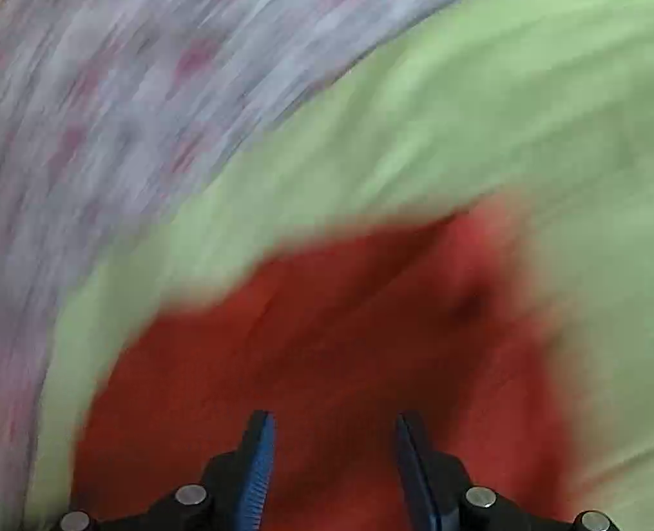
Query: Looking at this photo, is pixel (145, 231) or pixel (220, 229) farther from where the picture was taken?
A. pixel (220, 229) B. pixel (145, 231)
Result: B
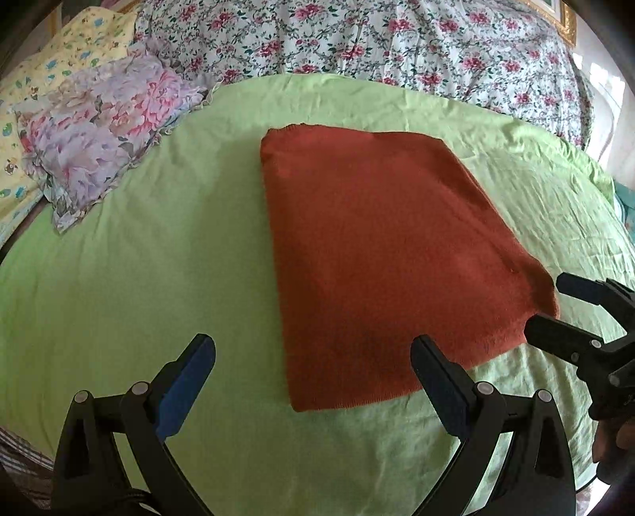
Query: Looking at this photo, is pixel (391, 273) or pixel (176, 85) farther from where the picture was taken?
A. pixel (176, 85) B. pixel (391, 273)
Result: A
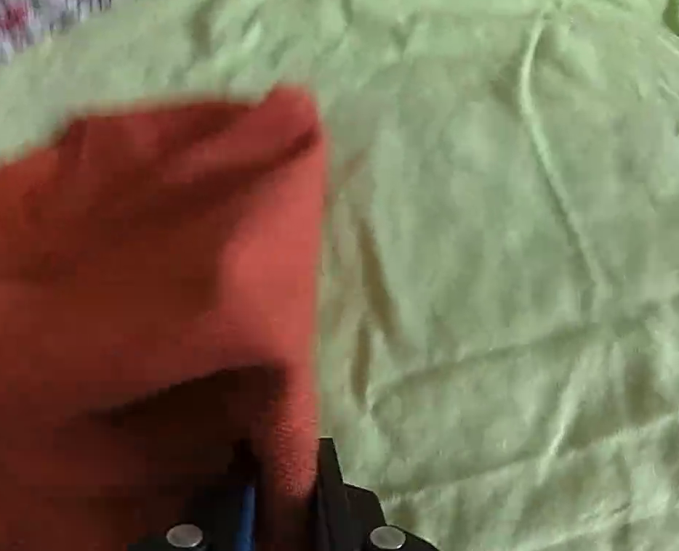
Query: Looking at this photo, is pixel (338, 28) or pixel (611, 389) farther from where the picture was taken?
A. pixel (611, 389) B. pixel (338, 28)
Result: B
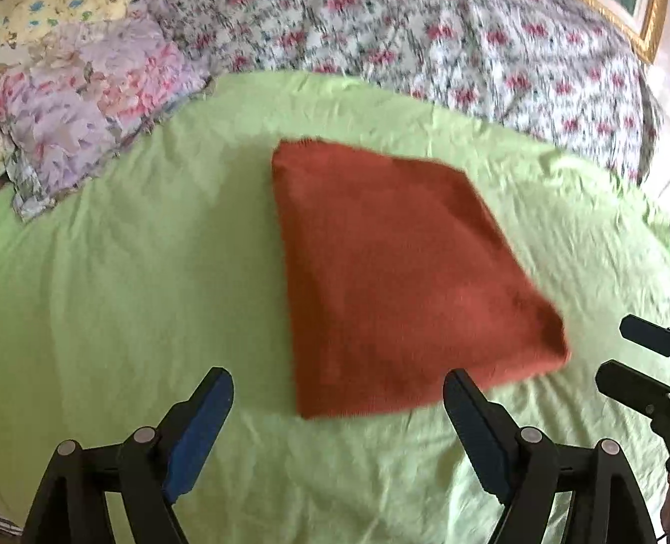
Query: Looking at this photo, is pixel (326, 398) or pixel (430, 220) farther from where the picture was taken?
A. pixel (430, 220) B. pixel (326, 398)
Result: A
